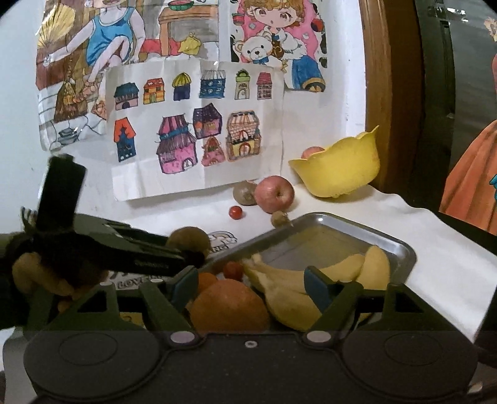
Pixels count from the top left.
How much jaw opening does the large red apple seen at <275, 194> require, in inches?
Around 2.7 in.
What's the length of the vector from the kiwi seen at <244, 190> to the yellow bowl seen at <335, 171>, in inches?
Around 7.0 in.
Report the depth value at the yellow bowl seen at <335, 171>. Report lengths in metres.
Around 0.400 m.
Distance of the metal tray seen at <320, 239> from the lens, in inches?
Around 13.9 in.
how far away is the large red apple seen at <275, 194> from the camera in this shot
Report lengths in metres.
Around 0.408 m.
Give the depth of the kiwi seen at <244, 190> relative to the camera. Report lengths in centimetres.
Around 45.4 cm.
